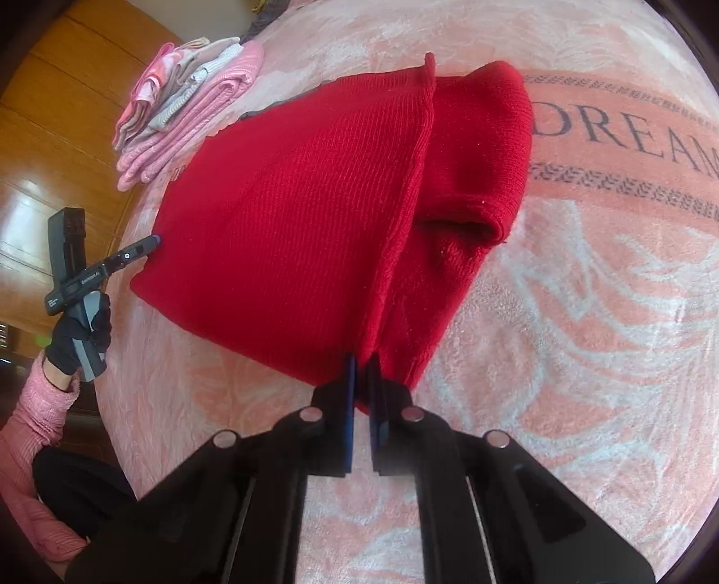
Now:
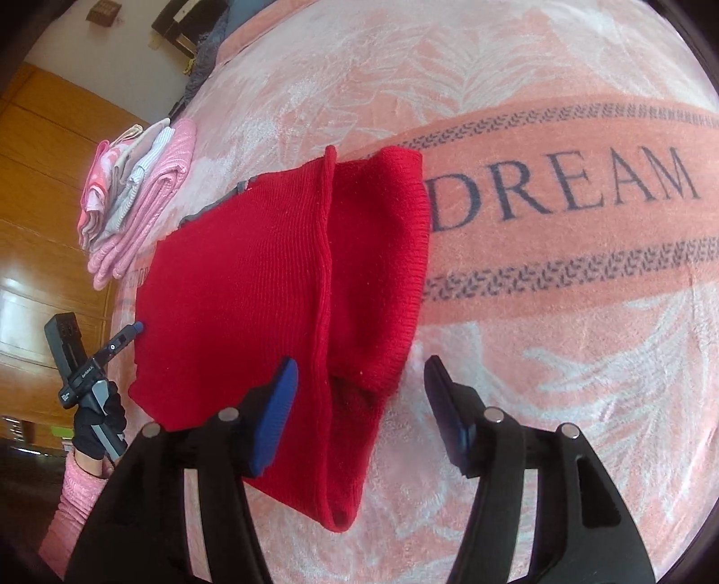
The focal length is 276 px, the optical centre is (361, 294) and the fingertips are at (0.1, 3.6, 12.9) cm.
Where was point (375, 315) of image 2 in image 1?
[490, 167]
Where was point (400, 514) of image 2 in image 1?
[478, 414]
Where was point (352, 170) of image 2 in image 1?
[454, 79]
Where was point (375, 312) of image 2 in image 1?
[490, 165]
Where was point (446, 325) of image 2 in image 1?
[548, 199]
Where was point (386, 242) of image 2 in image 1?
[497, 119]
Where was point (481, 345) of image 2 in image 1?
[580, 221]
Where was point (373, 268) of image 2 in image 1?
[484, 135]
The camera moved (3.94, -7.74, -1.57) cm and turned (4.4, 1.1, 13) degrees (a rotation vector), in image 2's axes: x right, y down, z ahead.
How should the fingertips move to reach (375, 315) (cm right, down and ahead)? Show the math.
Same point in image 1: (490, 167)
Lens distortion: too large to triangulate
Depth by eye ≈ 13.8 cm
Right of the camera = (x − centre x) × depth ÷ focal length = (375 − 361) × 13.8 ÷ 276 = 0.7 cm
Down from the camera = (y − centre y) × depth ÷ focal length = (315 − 294) × 13.8 ÷ 276 = 1.1 cm
Offset = (right, down, depth) − fingertips = (0.7, 1.1, 13.8) − (0.1, 3.6, 12.9) = (0.6, -2.5, 0.9) cm
If I closed now, would that point be between the fingertips? no
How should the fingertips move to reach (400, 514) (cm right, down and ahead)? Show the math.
Same point in image 1: (478, 414)
Lens distortion: too large to triangulate
Depth by eye ≈ 11.9 cm
Right of the camera ≈ 2.3 cm
Down from the camera ≈ 12.5 cm
Offset = (right, down, depth) − fingertips = (2.3, 12.5, 11.9) − (0.1, 3.6, 12.9) = (2.2, 8.9, -1.0) cm
If I closed now, would that point be between the fingertips? no
